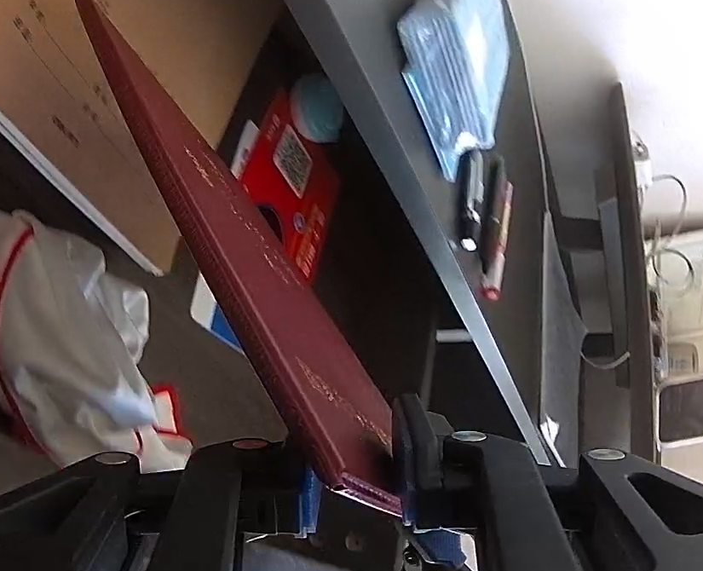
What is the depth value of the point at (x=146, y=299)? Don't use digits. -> Thirty-one centimetres
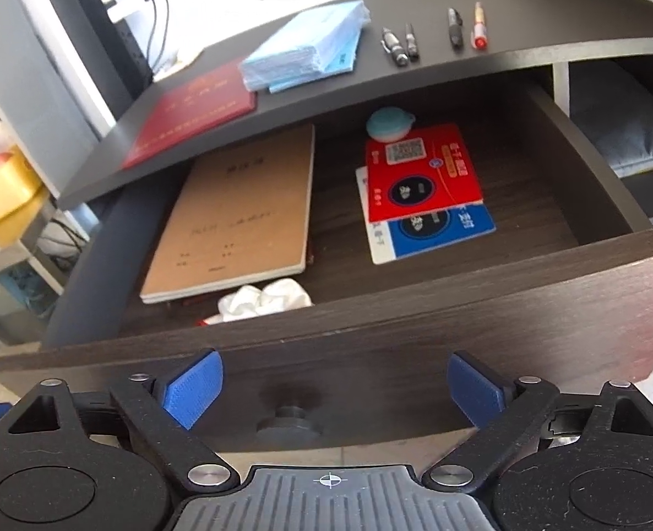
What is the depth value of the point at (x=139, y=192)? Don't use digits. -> Fifty-three centimetres
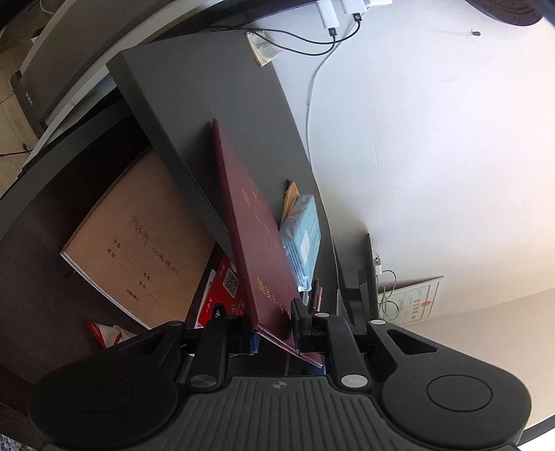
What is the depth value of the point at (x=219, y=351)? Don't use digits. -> Seven centimetres
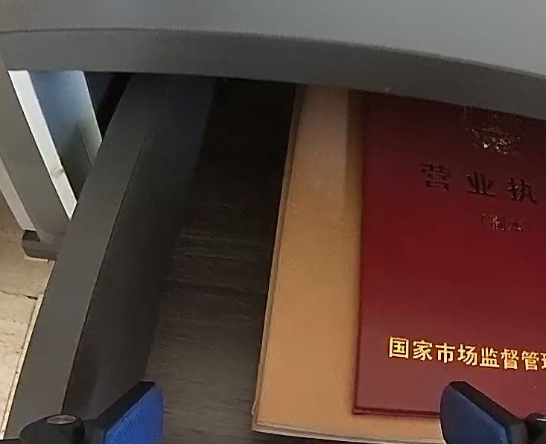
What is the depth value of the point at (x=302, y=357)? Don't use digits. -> Twenty-two centimetres
